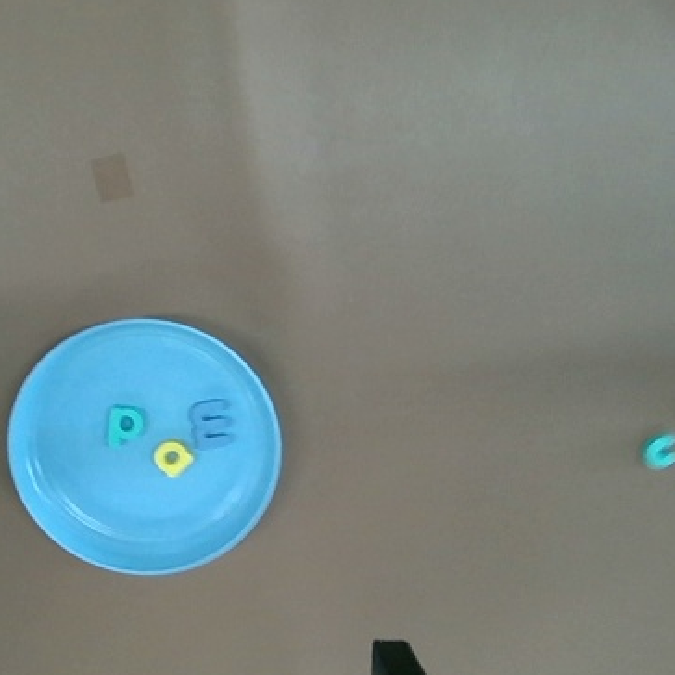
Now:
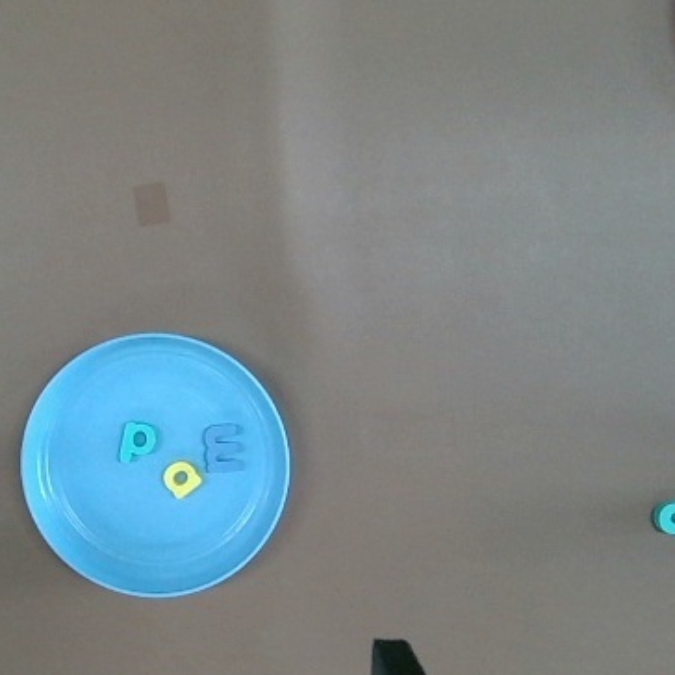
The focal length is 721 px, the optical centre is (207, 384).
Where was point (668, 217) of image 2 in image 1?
[661, 145]
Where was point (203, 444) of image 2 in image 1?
[190, 422]
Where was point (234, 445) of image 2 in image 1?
[222, 420]
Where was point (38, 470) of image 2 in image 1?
[26, 461]
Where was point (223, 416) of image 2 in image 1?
[208, 392]
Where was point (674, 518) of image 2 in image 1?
[663, 451]
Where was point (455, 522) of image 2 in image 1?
[447, 473]
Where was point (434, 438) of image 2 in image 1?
[424, 394]
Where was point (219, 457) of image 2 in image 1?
[208, 433]
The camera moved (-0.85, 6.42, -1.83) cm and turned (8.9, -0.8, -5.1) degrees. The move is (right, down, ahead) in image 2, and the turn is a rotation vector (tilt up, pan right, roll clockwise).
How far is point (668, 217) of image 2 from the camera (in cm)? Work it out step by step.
Match in image 1: (661, 145)
Lens distortion: small
Corrected for the turn = (661, 145) rotated by (-8.9, 0.8, 5.1) degrees = (674, 302)
Disparity in y = 302 - 217 = 85 px
Pixels from centre = 302 - 384 = -82 px
Depth = (focal length * move down - pixels from centre * move ahead) / disparity = (721 * 6.42 - (-82) * (-1.83)) / 85 = (4628.82 - 150.06) / 85 = 4478.76 / 85 = 52.7 cm
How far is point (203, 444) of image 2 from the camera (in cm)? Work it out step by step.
Match in image 1: (190, 422)
Lens distortion: small
Corrected for the turn = (190, 422) rotated by (-8.9, 0.8, 5.1) degrees = (191, 535)
Disparity in y = 535 - 444 = 91 px
Pixels from centre = 535 - 384 = 151 px
Depth = (focal length * move down - pixels from centre * move ahead) / disparity = (721 * 6.42 - 151 * (-1.83)) / 91 = (4628.82 - (-276.33)) / 91 = 4905.15 / 91 = 53.9 cm
